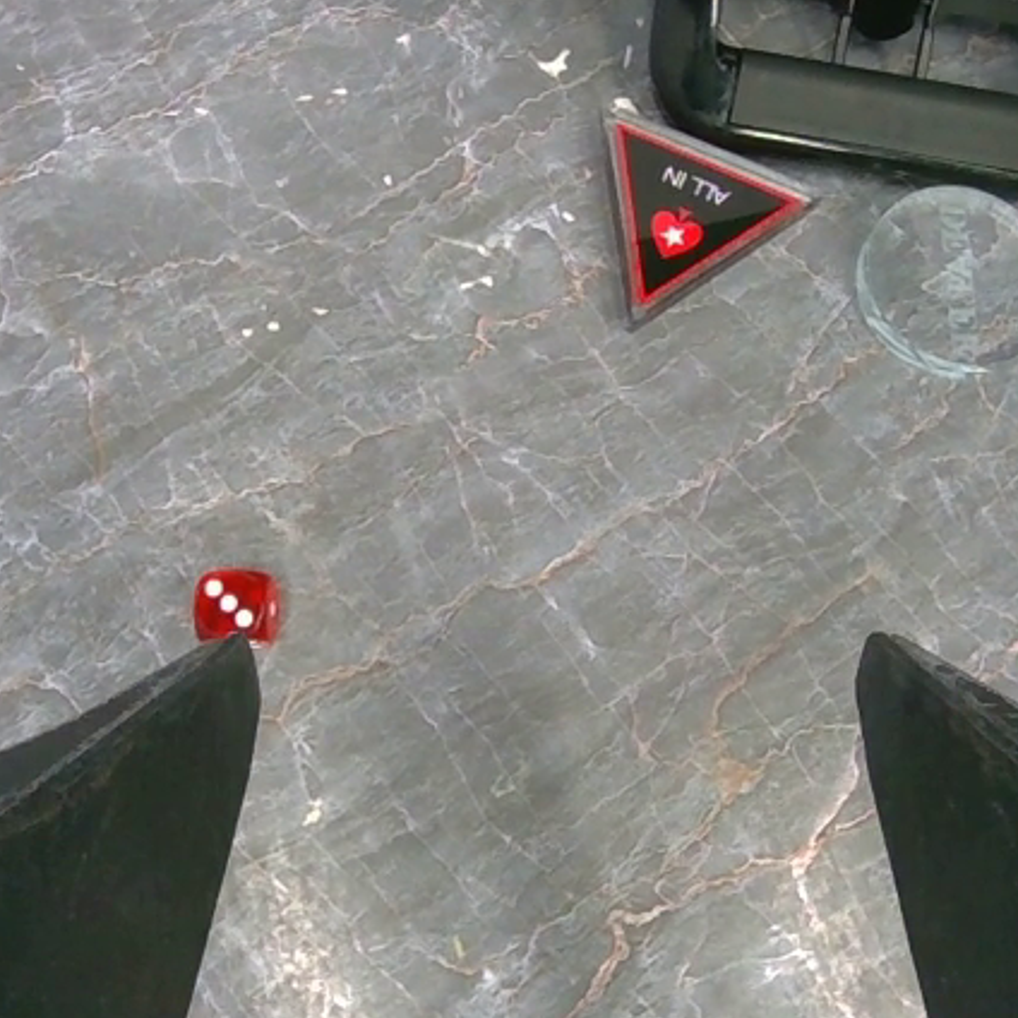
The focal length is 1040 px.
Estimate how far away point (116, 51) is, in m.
0.305
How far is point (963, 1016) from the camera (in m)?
0.111
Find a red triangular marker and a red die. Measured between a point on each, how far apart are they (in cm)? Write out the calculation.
Red triangular marker: at (699, 198), depth ≈ 29.8 cm
Red die: at (238, 591), depth ≈ 25.3 cm
Offset across the image ≈ 16.2 cm
Depth offset = 29.8 - 25.3 = 4.5 cm
Distance = √(offset across the image² + depth offset²) = √(16.2² + 4.5²) = 16.8 cm
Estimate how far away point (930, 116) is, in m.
0.293
